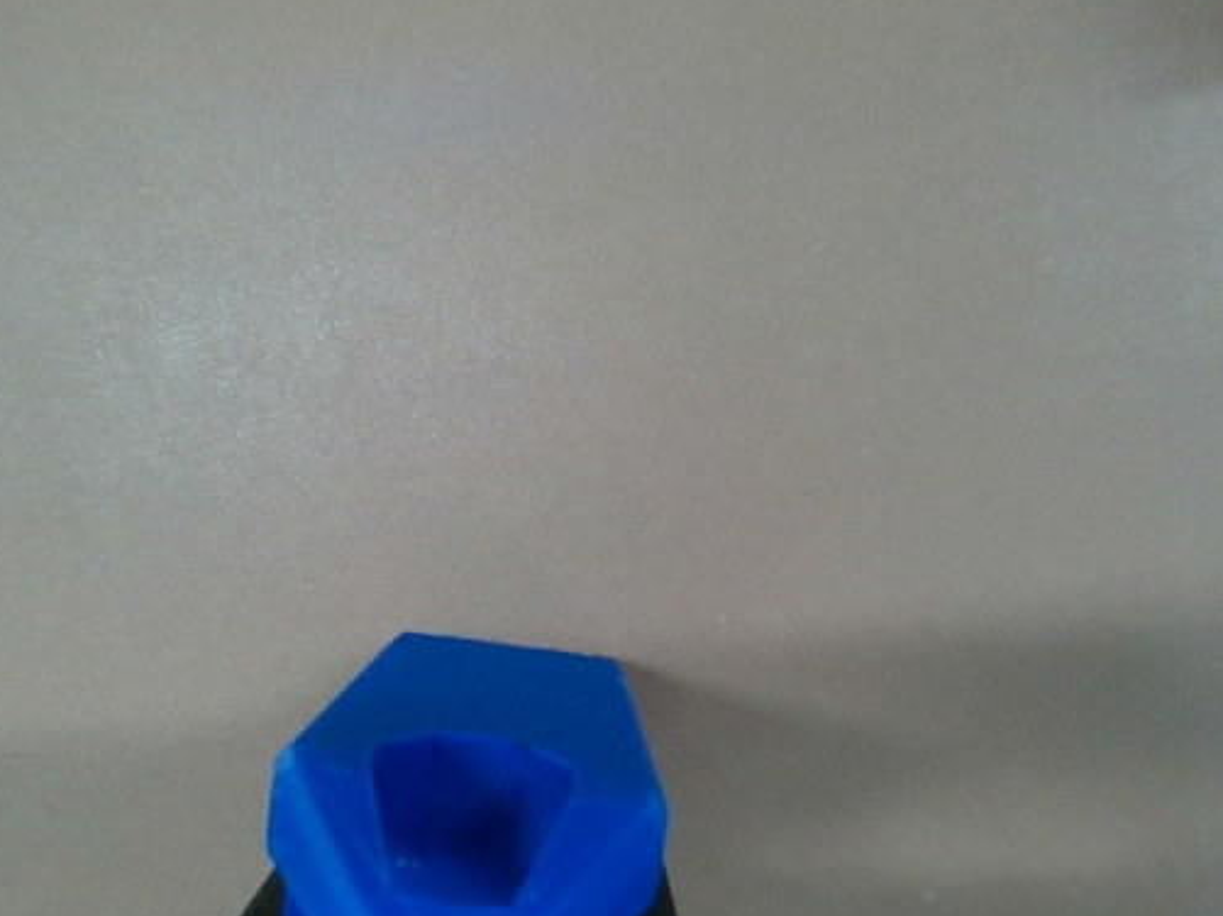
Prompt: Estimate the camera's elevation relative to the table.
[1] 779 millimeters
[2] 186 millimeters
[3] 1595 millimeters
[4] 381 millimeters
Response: [2] 186 millimeters

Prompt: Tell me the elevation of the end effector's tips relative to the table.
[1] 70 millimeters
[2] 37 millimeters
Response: [2] 37 millimeters

